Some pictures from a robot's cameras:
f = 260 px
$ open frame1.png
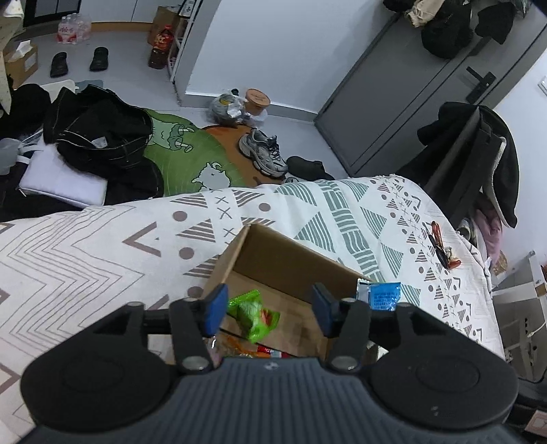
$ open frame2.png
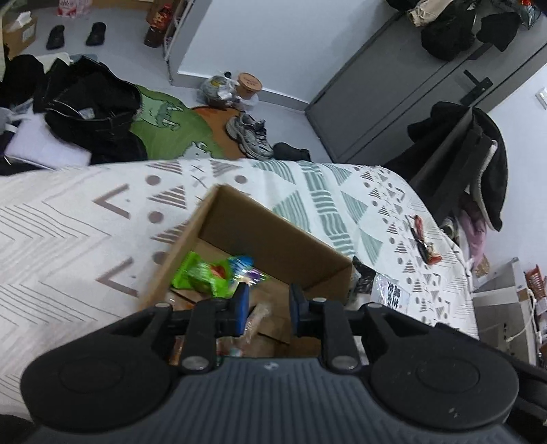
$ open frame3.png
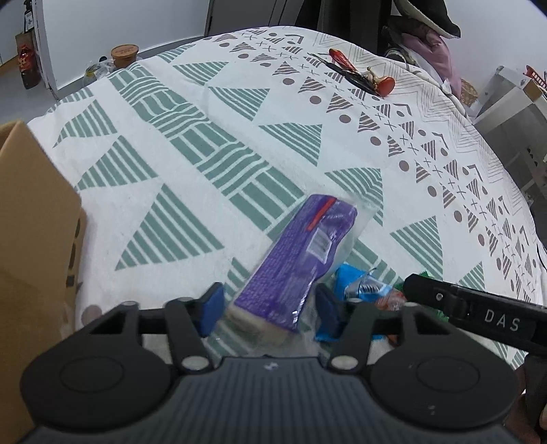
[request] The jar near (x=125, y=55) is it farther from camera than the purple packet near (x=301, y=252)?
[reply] Yes.
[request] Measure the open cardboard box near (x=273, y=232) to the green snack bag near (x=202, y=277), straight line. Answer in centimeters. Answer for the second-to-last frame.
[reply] 7.8 centimeters.
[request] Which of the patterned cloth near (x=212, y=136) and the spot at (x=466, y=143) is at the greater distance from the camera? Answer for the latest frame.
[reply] The spot at (x=466, y=143).
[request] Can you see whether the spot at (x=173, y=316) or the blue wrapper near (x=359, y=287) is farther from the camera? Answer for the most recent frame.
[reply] The blue wrapper near (x=359, y=287).
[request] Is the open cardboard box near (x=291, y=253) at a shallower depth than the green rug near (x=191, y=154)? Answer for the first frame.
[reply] Yes.
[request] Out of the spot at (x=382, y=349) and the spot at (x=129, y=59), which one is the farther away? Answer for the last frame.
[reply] The spot at (x=129, y=59).
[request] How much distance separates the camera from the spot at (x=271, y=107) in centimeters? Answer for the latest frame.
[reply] 26.5 centimeters.
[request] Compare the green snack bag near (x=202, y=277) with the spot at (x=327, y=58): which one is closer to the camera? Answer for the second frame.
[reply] The green snack bag near (x=202, y=277).
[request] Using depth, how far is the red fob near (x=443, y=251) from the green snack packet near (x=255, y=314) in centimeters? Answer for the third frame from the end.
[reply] 55.0 centimeters.
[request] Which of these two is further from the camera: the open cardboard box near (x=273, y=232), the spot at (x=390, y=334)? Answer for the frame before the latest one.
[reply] The open cardboard box near (x=273, y=232).
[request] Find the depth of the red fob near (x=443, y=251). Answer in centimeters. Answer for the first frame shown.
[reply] 53.9 centimeters.
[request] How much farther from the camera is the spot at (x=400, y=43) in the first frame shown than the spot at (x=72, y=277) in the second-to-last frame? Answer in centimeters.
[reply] 82.9 centimeters.
